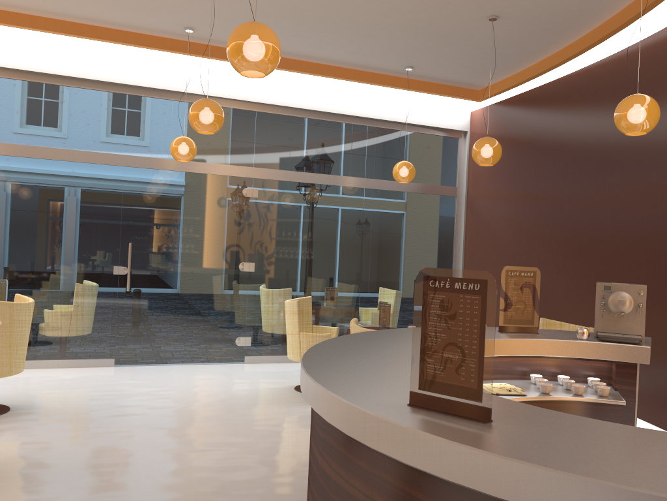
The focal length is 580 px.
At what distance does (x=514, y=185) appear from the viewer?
25.5 feet

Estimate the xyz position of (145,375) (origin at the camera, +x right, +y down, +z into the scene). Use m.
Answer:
(-2.21, 1.47, 6.81)

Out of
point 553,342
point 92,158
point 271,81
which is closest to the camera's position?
point 553,342

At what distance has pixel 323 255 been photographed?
26.7ft

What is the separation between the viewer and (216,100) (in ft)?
24.9

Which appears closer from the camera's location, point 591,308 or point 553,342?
point 553,342

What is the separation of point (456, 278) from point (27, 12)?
21.3 ft

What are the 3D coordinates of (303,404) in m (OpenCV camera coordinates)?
(-0.31, 1.56, 5.84)

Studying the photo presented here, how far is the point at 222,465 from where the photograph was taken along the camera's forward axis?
4.11 meters

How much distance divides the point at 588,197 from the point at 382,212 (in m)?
2.93

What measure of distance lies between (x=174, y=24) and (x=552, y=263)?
5197 millimetres

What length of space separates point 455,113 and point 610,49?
110 inches

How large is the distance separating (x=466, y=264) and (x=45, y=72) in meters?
6.21

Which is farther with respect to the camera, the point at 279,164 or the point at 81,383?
the point at 279,164

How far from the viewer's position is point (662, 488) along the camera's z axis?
1.17m

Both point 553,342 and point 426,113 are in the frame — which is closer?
point 553,342

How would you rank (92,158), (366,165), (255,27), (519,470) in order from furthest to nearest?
(366,165)
(92,158)
(255,27)
(519,470)

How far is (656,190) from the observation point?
5428 mm

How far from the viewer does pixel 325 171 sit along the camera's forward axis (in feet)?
26.7

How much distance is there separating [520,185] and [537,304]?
437cm

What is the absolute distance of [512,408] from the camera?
5.76 feet

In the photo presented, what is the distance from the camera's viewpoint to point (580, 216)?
6565 mm

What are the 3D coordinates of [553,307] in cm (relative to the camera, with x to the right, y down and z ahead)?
(264, 69, 694)
